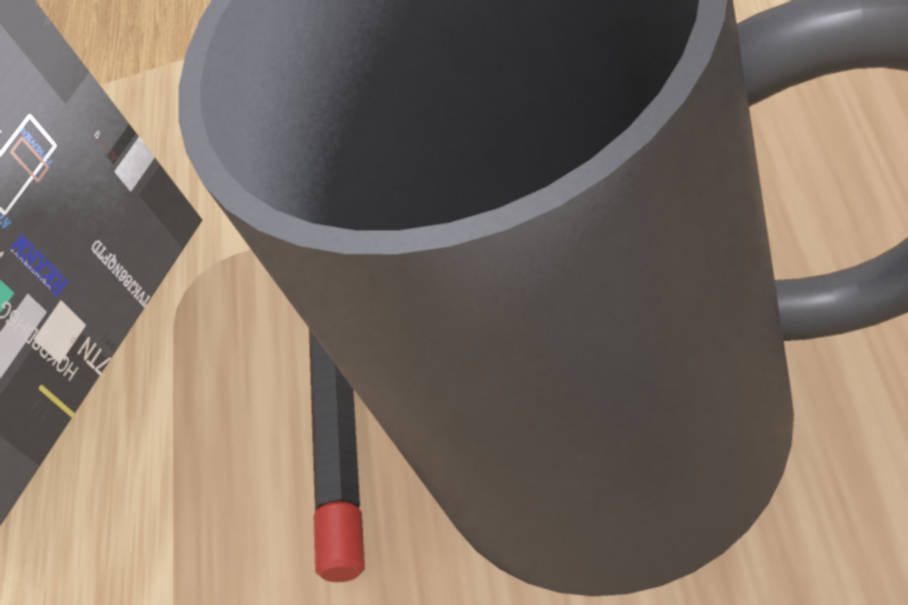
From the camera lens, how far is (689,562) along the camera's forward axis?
20.1 cm

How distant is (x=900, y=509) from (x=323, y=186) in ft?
0.349

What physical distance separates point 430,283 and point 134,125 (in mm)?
199

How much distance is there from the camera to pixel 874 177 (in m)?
0.236

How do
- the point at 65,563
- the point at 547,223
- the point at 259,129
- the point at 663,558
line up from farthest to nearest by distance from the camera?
the point at 65,563 → the point at 663,558 → the point at 259,129 → the point at 547,223

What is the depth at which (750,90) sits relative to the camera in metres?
0.149

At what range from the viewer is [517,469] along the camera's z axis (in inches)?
6.61

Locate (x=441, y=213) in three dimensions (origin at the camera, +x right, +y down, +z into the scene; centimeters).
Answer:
(-0.2, -1.5, 21.2)

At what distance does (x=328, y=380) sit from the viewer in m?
0.237

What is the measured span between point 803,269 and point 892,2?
0.092m

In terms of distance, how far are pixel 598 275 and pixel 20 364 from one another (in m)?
0.151

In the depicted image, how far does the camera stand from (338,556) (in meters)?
0.216

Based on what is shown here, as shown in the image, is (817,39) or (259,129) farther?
(259,129)

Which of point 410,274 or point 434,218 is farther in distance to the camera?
point 434,218

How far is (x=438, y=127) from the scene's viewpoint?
19.9cm

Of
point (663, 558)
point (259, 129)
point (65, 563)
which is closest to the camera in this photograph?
point (259, 129)

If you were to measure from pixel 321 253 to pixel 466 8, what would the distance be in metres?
0.066

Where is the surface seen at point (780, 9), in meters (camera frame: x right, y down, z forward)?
(0.039, -0.035, 0.147)

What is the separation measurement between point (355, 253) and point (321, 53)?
0.186ft

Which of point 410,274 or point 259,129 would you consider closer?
point 410,274

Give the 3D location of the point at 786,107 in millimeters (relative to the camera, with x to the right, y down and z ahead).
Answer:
(68, -40, 252)

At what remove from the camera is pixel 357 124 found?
7.38 inches

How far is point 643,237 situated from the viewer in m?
0.135
